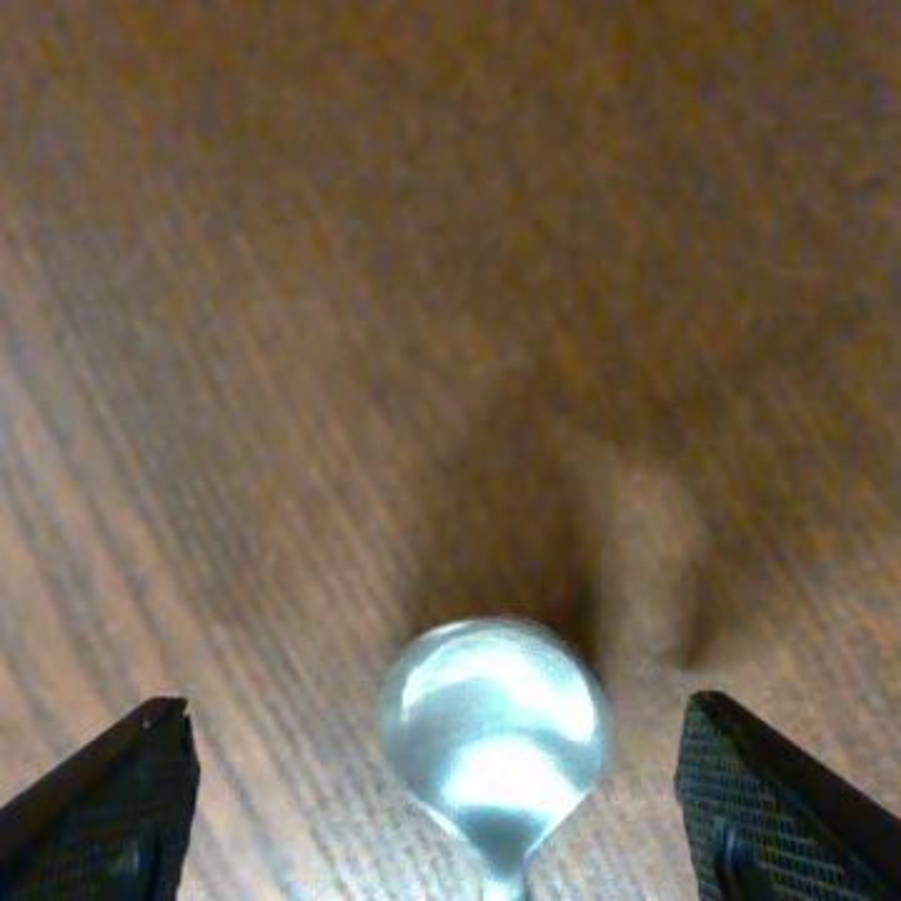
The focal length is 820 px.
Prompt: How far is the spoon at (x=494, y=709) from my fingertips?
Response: 0.9 centimetres

